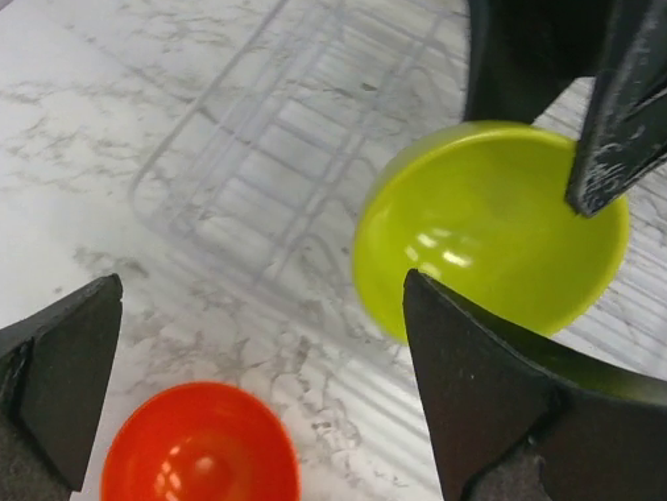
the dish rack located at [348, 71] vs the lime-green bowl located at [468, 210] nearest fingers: The lime-green bowl.
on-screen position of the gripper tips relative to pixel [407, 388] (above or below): Above.
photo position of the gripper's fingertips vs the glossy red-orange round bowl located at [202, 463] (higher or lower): Higher.
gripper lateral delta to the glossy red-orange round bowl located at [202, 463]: Left: 0.039 m.
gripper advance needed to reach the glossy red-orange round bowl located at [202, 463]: 0.008 m.
